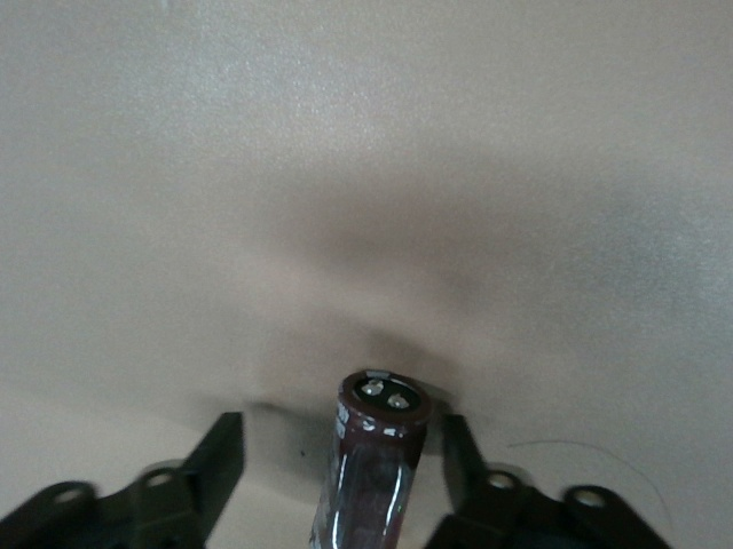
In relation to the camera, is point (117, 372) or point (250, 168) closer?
point (250, 168)

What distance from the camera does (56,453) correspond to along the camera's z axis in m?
0.175

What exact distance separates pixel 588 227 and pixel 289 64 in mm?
103

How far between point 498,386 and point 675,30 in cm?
11.5

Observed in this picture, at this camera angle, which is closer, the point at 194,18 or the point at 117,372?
the point at 194,18

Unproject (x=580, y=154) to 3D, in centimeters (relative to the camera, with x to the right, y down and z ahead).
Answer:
(6.2, -3.7, 13.0)

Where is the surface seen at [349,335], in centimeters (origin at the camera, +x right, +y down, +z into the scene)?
(-0.7, 1.9, 15.1)

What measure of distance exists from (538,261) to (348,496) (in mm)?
93

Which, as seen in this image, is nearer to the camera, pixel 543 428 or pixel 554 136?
pixel 554 136

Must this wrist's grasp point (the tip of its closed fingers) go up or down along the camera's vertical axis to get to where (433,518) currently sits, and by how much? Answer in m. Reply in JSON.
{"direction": "down", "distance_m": 0.027}

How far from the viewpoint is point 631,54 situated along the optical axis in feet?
0.403

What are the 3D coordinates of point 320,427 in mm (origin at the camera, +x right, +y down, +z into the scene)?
(-18, 53, 160)

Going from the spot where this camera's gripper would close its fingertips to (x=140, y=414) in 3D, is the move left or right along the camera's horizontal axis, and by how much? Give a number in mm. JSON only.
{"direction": "left", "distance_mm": 76}

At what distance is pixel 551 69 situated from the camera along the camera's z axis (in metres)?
0.126

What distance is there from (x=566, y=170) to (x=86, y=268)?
0.162 m

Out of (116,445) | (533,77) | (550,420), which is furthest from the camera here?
(116,445)

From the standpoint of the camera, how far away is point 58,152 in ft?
0.477

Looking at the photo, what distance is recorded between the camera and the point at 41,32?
0.450ft

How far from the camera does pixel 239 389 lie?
6.28 inches

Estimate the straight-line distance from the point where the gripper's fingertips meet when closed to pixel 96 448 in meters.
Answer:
0.097

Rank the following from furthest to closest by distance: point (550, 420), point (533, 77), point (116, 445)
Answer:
point (116, 445), point (550, 420), point (533, 77)

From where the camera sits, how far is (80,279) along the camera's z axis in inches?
6.13

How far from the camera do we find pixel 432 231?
0.458ft

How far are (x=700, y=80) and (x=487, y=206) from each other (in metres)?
0.066

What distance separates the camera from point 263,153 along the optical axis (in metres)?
0.139

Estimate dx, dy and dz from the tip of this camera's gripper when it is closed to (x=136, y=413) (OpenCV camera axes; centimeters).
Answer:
(-7.8, -1.2, 0.2)

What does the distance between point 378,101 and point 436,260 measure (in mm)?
52
